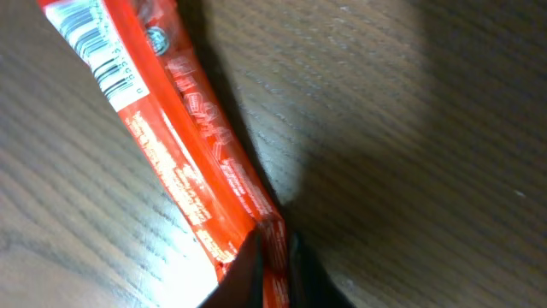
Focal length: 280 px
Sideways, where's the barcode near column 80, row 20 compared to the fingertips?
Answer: left 5.1cm
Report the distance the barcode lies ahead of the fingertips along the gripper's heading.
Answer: 0.9cm
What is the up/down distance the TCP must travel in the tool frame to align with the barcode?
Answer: up 7.3cm
